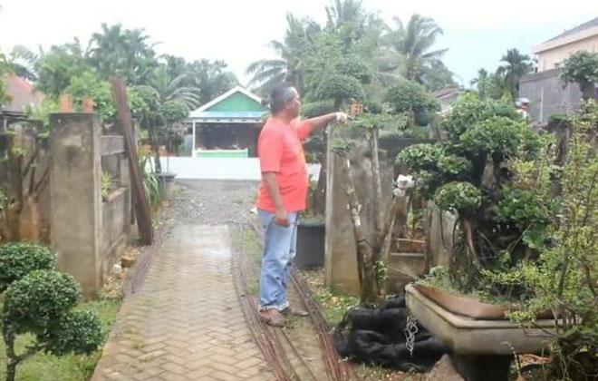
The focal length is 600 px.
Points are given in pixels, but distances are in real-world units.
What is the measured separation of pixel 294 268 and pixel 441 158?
3.34 metres

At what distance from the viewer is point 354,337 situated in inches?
135

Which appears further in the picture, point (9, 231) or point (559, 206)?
point (9, 231)

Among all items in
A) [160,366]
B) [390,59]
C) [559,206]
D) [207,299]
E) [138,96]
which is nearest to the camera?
[559,206]

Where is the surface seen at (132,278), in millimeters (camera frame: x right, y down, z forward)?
(-1493, 793, 5383)

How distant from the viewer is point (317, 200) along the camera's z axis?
6.25 meters

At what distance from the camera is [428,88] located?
22.3 feet

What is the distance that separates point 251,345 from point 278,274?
23.2 inches

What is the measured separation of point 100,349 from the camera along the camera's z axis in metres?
3.55

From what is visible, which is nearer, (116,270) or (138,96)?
(116,270)

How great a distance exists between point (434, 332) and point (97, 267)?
3.15 metres

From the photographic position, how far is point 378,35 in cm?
2367

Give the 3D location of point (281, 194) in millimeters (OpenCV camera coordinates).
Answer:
(-117, 27, 3979)

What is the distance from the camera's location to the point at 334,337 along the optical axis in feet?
12.0

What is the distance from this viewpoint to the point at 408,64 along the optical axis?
2378cm

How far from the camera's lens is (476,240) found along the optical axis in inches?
101

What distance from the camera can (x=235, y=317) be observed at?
14.1ft

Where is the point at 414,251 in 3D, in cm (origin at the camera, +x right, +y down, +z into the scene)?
(89, 47, 463)

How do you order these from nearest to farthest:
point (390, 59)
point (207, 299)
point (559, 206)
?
point (559, 206) → point (207, 299) → point (390, 59)

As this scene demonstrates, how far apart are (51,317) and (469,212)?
6.17 ft

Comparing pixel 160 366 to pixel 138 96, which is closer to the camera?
pixel 160 366

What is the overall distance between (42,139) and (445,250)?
372 cm

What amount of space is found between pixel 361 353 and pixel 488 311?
1.22 m
